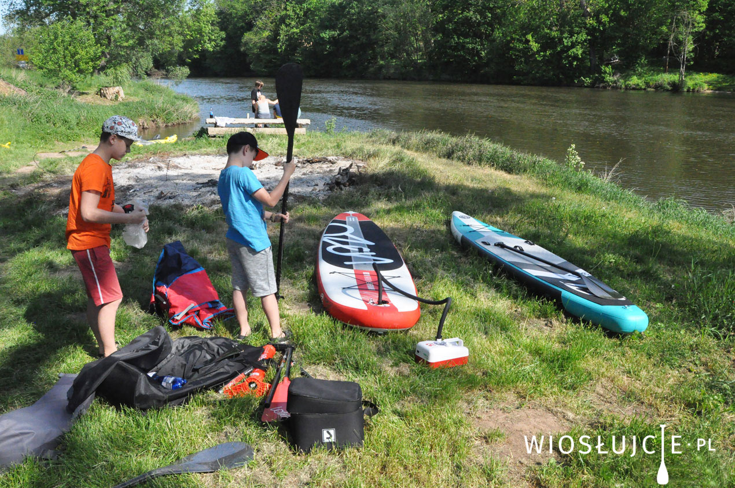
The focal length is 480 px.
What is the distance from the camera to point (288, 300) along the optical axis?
13.9 feet

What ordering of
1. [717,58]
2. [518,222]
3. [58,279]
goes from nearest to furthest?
1. [58,279]
2. [518,222]
3. [717,58]

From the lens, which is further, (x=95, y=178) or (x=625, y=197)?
(x=625, y=197)

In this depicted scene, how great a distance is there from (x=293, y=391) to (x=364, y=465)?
0.51 m

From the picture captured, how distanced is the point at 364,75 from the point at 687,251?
143 ft

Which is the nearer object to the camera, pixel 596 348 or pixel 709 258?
pixel 596 348

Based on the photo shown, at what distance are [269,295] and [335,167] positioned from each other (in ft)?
19.3

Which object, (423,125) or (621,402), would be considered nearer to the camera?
(621,402)

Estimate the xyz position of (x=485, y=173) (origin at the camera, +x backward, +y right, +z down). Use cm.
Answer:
(-924, 228, -135)

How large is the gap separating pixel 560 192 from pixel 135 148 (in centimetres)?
891

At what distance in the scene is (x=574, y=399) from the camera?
9.89 feet

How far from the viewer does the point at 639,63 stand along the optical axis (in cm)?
3253

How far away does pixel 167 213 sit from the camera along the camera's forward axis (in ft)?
20.6

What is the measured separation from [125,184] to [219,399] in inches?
234

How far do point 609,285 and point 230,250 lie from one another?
3.57 meters

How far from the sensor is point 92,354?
10.9 feet

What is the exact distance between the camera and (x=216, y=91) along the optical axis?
3172cm

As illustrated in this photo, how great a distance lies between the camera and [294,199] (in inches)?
279

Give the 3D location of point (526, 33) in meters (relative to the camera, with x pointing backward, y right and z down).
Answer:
(-37.62, 12.45, -16.49)

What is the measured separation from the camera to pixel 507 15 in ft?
134

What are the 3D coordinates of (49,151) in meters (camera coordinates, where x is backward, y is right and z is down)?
(-10.58, -7.01, -2.03)

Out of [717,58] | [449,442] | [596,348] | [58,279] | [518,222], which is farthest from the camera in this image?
[717,58]

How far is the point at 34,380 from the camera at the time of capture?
2951 millimetres
